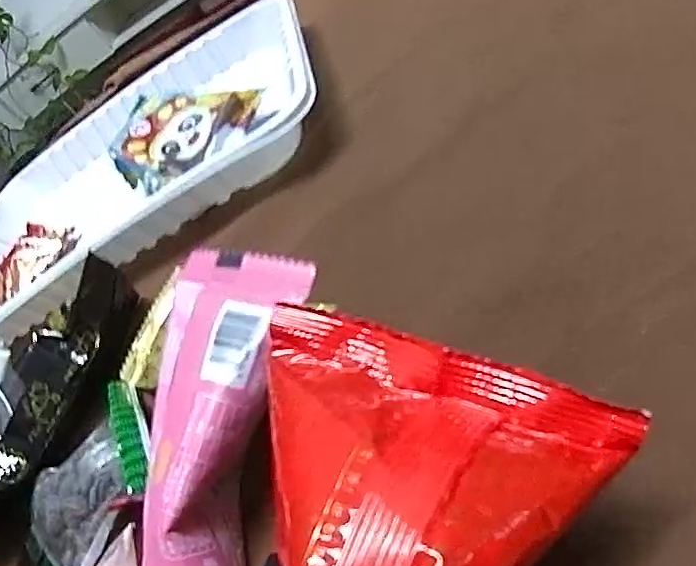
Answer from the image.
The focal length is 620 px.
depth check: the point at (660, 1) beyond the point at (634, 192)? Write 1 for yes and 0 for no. 1
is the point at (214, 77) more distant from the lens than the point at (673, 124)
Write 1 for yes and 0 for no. 1
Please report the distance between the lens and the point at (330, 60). 336 mm
